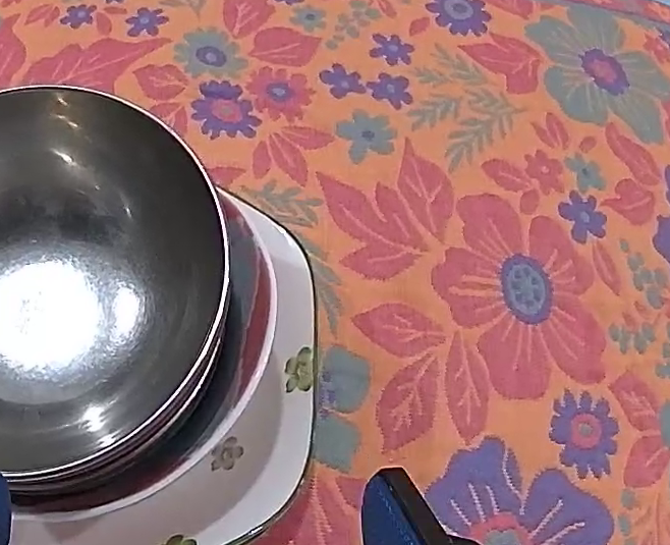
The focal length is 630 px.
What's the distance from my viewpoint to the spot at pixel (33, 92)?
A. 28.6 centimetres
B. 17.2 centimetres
B. 17.2 centimetres
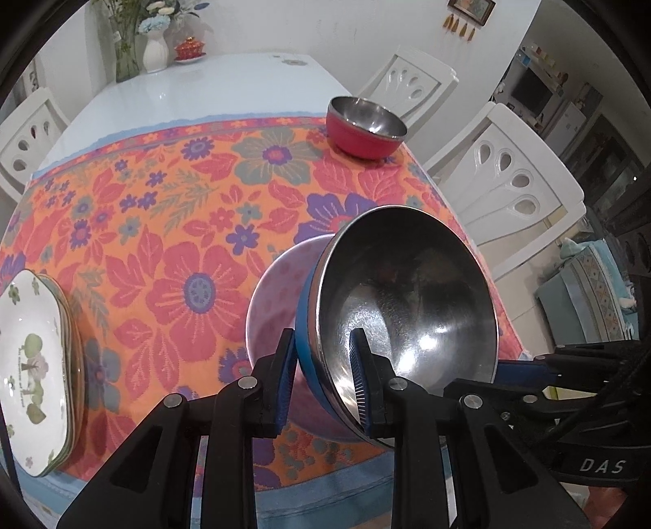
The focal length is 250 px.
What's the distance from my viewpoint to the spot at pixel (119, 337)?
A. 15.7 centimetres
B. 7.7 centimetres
A. 15.7 centimetres
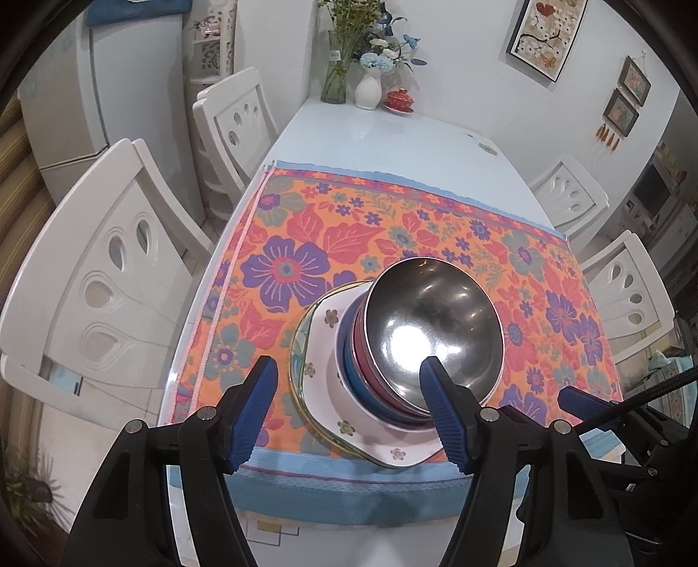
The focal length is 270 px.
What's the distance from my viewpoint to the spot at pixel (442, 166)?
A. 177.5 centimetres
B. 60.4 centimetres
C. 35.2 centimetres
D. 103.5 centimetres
B. 60.4 centimetres
